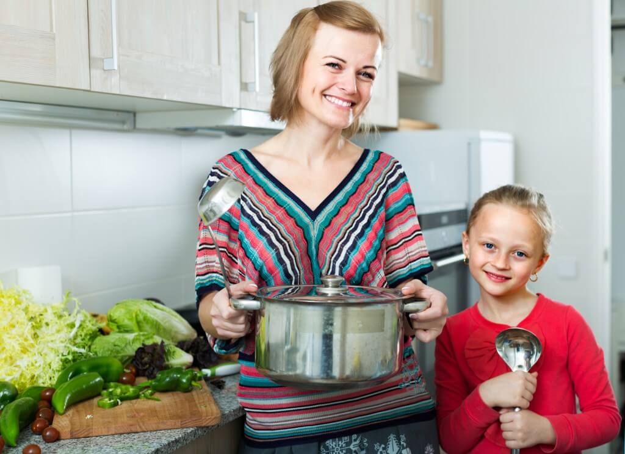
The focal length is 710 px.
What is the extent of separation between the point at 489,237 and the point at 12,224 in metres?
0.98

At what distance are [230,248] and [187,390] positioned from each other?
0.34m

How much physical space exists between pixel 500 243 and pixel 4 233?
101cm

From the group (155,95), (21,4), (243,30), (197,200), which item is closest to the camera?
(21,4)

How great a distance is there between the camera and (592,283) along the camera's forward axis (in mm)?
2660

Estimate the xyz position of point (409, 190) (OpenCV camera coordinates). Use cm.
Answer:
(16, -6, 120)

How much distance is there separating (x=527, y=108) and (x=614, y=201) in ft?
4.25

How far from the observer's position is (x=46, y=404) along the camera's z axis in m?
1.17

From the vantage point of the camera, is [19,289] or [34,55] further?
[19,289]

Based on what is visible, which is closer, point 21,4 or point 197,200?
point 21,4

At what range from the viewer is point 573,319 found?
4.27 ft

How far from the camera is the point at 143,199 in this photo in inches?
72.7

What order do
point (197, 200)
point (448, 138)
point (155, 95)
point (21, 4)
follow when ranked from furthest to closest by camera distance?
point (448, 138), point (197, 200), point (155, 95), point (21, 4)

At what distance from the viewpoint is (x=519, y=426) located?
3.88ft

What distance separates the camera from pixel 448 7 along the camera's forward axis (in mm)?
2855

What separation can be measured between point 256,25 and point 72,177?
1.80ft

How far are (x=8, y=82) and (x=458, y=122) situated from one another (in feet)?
6.81

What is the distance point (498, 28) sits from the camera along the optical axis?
2770 mm

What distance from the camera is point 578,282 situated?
2.68 meters

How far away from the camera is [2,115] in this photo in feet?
4.58

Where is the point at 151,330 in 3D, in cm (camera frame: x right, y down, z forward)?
(-35, 22, 152)

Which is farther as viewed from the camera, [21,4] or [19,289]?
[19,289]

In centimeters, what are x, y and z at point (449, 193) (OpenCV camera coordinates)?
(49, -12, 253)
